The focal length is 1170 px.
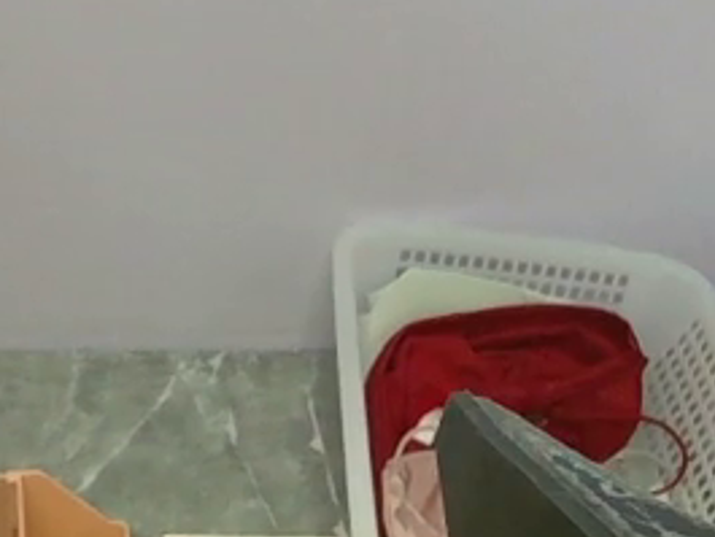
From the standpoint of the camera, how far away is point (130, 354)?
0.82 m

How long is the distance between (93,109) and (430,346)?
276 mm

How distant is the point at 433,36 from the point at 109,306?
28.6 cm

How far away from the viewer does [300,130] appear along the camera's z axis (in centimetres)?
74.9

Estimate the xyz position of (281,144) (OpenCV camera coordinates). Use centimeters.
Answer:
(-5.1, -7.9, 75.1)

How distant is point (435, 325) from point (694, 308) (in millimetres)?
174

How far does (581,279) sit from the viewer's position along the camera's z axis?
33.37 inches

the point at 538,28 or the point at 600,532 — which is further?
the point at 538,28

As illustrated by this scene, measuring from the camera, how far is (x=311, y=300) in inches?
33.18

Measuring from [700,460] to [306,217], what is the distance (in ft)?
0.97

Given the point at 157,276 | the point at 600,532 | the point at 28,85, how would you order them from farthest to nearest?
1. the point at 157,276
2. the point at 28,85
3. the point at 600,532

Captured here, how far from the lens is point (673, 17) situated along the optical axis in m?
0.76

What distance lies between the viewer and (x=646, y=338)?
2.805 ft

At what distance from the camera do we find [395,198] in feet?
2.62

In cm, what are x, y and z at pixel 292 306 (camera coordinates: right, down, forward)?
(-4.9, 2.7, 84.1)

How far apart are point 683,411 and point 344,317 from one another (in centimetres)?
24.2

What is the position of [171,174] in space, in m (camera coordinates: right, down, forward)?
(-0.122, -0.061, 0.748)

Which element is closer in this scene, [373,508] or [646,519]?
[646,519]

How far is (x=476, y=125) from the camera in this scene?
778 mm

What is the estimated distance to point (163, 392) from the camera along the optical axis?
0.80 metres

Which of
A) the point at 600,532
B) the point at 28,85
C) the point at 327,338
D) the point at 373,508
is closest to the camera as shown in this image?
the point at 600,532

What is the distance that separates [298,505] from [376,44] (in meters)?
0.29

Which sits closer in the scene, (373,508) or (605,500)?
(605,500)
